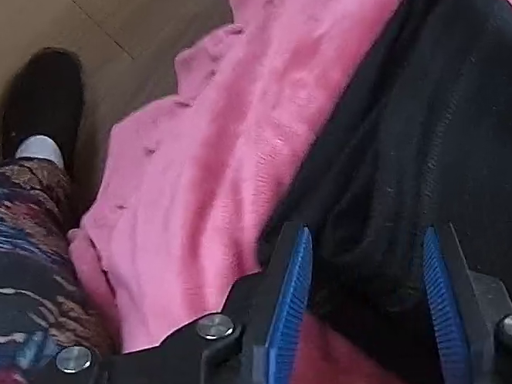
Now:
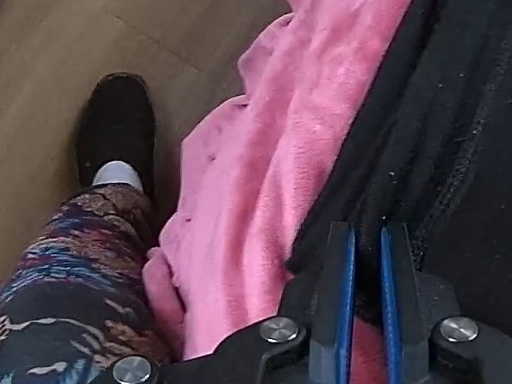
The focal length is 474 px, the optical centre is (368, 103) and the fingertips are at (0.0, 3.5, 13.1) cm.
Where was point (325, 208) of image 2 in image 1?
[293, 219]
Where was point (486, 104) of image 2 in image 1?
[437, 143]
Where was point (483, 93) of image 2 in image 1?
[435, 134]
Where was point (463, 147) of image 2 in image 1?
[416, 178]
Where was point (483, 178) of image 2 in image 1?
[430, 206]
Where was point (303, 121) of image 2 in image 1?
[265, 135]
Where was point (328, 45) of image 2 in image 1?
[290, 68]
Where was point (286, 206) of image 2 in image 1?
[245, 209]
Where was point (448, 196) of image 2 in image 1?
[396, 222]
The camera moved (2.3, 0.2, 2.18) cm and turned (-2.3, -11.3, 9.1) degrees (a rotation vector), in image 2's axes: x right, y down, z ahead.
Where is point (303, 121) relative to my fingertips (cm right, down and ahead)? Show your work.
Same point in image 1: (265, 135)
Lens distortion: small
Without the rotation = (265, 135) rotated by (2.3, 11.3, -9.1) degrees = (364, 124)
Shift in x = 364 - 303 = 61 px
Pixels from centre = 364 - 368 = -4 px
Depth = (focal length * move right - pixels from centre * move ahead) / shift = (474 * 2.3 - (-4) * 2.18) / 61 = (1090.2 - (-8.72)) / 61 = 1098.92 / 61 = 18.0 cm
Right of the camera = (x - centre x) * depth / focal length = (303 - 368) * 18.0 / 474 = -2.5 cm
Down from the camera = (y - centre y) * depth / focal length = (121 - 103) * 18.0 / 474 = 0.7 cm
From the fingertips = (right, down, depth) - fingertips = (-2.5, 0.7, 18.0) - (0.0, 3.5, 13.1) = (-2.5, -2.8, 4.9) cm
Between the fingers? no
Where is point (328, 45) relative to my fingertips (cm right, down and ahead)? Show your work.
Same point in image 1: (290, 68)
Lens distortion: small
Without the rotation = (290, 68) rotated by (2.3, 11.3, -9.1) degrees = (378, 55)
Shift in x = 378 - 328 = 50 px
Pixels from centre = 378 - 368 = 10 px
Depth = (focal length * move right - pixels from centre * move ahead) / shift = (474 * 2.3 - 10 * 2.18) / 50 = (1090.2 - 21.8) / 50 = 1068.4 / 50 = 21.4 cm
Right of the camera = (x - centre x) * depth / focal length = (328 - 368) * 21.4 / 474 = -1.8 cm
Down from the camera = (y - centre y) * depth / focal length = (45 - 103) * 21.4 / 474 = -2.6 cm
From the fingertips = (right, down, depth) - fingertips = (-1.8, -2.6, 21.4) - (0.0, 3.5, 13.1) = (-1.8, -6.1, 8.3) cm
Between the fingers? no
